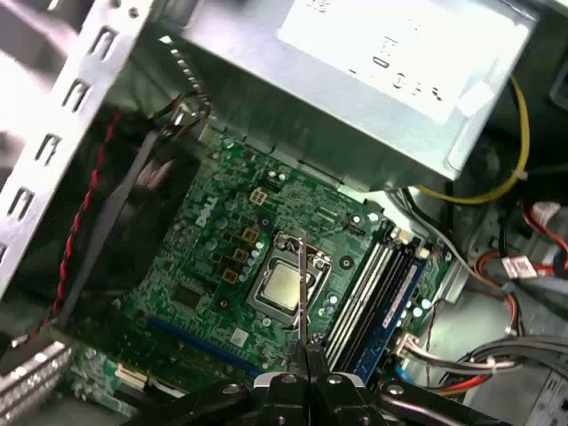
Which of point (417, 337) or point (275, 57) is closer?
point (275, 57)

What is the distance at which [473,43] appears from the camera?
0.15 metres

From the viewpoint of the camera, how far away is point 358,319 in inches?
11.60

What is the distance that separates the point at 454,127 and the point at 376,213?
0.485 ft

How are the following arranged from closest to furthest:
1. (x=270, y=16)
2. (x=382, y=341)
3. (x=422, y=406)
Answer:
(x=422, y=406), (x=270, y=16), (x=382, y=341)

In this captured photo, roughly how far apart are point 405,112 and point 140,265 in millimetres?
219

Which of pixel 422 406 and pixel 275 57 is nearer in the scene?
pixel 422 406

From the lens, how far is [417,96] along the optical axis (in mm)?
154

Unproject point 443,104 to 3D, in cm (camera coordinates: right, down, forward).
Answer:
(7.1, -5.0, 15.4)

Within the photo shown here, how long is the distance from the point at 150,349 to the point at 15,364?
0.09 meters

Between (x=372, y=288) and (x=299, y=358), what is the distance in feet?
0.57

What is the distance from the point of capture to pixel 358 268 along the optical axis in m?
0.30

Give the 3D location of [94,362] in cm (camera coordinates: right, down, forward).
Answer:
(-15.3, 11.7, 28.2)

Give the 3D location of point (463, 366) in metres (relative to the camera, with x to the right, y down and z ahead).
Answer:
(0.145, 0.119, 0.279)

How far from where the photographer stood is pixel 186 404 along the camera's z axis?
0.09m

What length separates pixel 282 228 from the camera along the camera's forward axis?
0.29 m

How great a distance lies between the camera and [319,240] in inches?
11.66

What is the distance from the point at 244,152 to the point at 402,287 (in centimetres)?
16.7

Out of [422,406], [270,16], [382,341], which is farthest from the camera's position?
[382,341]

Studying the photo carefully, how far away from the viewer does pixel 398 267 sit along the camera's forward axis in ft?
0.96

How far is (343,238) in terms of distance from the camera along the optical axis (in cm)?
29.7

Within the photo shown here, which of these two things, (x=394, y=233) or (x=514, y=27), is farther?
(x=394, y=233)

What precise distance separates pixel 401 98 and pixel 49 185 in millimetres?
150
